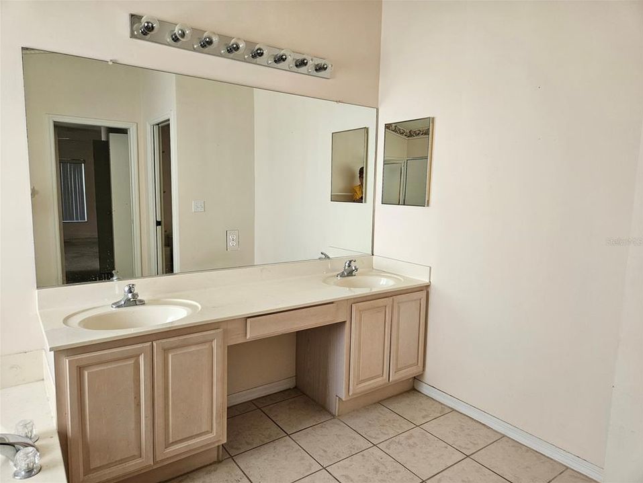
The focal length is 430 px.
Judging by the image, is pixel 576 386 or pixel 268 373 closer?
pixel 576 386

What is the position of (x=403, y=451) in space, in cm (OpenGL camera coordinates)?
(44, -112, -227)

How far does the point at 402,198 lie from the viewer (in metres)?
2.93

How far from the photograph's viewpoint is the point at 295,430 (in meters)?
2.46

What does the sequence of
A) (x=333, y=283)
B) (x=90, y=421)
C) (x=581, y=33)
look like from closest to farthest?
(x=90, y=421) → (x=581, y=33) → (x=333, y=283)

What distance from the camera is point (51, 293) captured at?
1.98m

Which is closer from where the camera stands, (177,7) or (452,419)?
(177,7)

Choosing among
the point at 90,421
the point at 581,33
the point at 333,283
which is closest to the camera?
the point at 90,421

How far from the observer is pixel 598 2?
75.8 inches

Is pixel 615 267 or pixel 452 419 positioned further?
pixel 452 419

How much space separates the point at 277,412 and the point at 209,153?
1.62 m

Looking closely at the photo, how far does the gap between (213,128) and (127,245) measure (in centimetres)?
79

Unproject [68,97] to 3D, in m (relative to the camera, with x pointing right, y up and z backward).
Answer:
(-1.17, 0.67, -1.97)

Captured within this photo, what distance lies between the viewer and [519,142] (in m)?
2.26

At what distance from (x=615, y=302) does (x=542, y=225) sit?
0.48m

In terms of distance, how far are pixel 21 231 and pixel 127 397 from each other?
892 mm

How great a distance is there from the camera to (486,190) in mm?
2435

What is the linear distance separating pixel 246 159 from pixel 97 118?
0.82 metres

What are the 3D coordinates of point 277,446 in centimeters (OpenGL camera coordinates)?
(-24, -110, -230)

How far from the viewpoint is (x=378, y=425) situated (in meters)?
2.53

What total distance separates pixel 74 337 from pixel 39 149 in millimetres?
896

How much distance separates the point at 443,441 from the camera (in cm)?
236

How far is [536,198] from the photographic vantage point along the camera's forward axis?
86.8 inches
